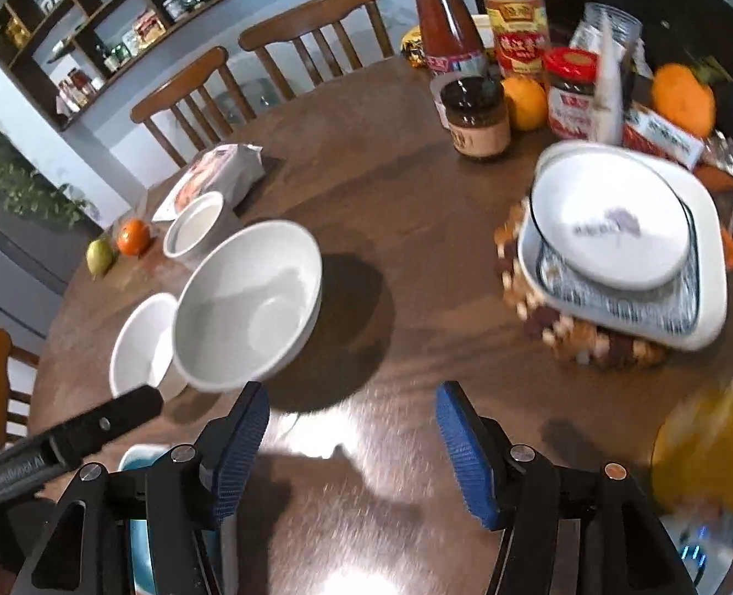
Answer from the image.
[request] I'd like the distance from the camera to the spot at pixel (74,361). Answer in a sentence.
[reply] It's about 41.0 cm away.
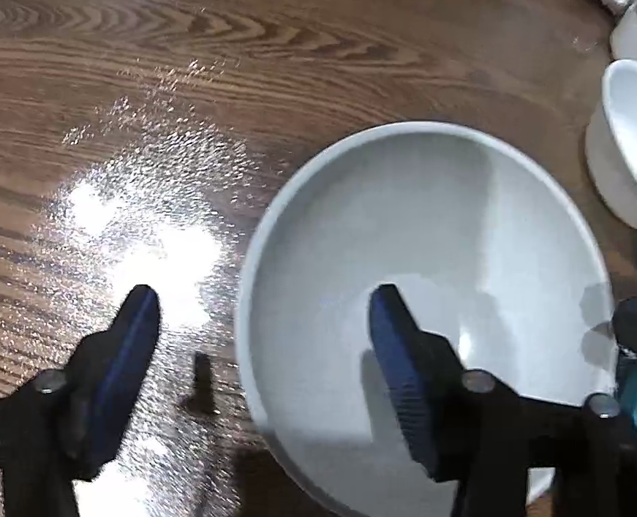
[request] I'd like the distance from the camera to the spot at pixel (189,493). Answer in a sentence.
[reply] It's about 15.8 cm away.
